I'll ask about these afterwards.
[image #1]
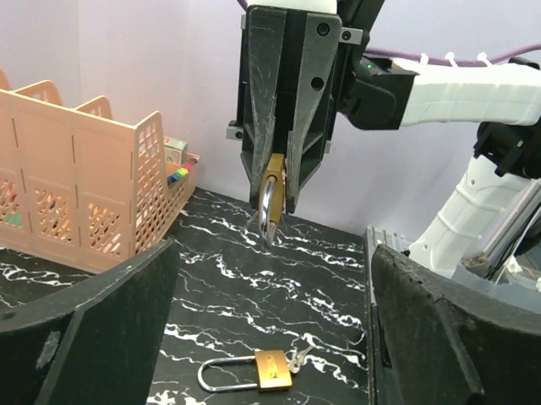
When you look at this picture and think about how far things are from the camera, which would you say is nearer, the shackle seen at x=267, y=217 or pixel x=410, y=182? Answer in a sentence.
Between the shackle seen at x=267, y=217 and pixel x=410, y=182, the one closer to the camera is the shackle seen at x=267, y=217.
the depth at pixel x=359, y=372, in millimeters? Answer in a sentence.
Relative to the camera, pixel x=359, y=372 sits at a depth of 554 mm.
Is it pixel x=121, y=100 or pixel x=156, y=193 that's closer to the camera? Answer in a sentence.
Of pixel x=121, y=100 and pixel x=156, y=193, the shallower in depth is pixel x=156, y=193.
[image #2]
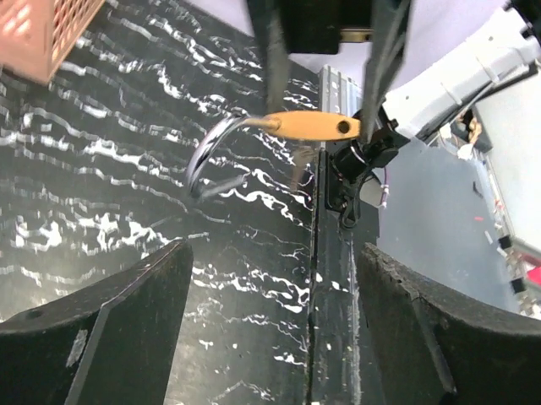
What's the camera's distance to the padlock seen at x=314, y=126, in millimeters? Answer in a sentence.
The camera sees the padlock seen at x=314, y=126 at a depth of 212 mm.
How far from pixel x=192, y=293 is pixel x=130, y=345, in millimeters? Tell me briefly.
Straight-line distance, pixel x=130, y=345 to pixel x=192, y=293: 343 mm.
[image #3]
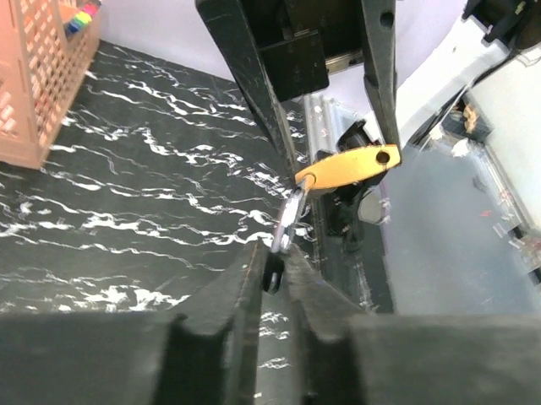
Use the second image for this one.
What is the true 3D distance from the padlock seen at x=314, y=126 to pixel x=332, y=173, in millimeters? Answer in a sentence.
Between the padlock seen at x=314, y=126 and pixel x=332, y=173, the distance is 431 mm.
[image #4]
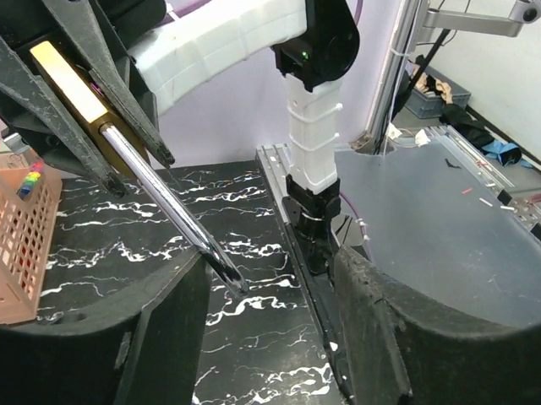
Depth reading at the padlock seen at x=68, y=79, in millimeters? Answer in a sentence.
From the viewpoint of this photo, the padlock seen at x=68, y=79 is 140 mm away.
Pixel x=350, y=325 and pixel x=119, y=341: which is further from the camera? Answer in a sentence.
Of pixel x=350, y=325 and pixel x=119, y=341, the more remote from the camera is pixel x=350, y=325.
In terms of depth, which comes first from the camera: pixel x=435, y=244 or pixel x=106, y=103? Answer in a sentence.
Weighing pixel x=435, y=244 against pixel x=106, y=103 for camera distance, the nearer is pixel x=106, y=103.
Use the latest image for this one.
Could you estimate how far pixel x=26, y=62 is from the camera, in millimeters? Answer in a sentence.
The estimated depth of pixel x=26, y=62 from the camera is 149 mm.
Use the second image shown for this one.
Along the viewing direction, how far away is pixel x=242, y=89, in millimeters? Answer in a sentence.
Looking through the camera, pixel x=242, y=89 is about 645 mm away.
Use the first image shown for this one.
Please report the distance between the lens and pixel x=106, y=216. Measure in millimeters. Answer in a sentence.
Pixel x=106, y=216 is at a depth of 534 mm.
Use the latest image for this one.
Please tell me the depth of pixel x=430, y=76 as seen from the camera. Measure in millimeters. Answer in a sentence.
Pixel x=430, y=76 is at a depth of 2669 mm.
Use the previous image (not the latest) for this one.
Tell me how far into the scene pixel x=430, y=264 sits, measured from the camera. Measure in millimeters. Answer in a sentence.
Pixel x=430, y=264 has a depth from the camera of 656 mm.
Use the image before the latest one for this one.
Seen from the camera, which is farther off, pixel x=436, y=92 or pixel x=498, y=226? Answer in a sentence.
Of pixel x=436, y=92 and pixel x=498, y=226, the one with the larger depth is pixel x=498, y=226.
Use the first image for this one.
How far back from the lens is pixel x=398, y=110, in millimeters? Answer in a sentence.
Seen from the camera, pixel x=398, y=110 lies at a depth of 352 mm.
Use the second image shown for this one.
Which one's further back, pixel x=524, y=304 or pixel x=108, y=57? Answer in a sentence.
Of pixel x=524, y=304 and pixel x=108, y=57, the one farther from the camera is pixel x=524, y=304.
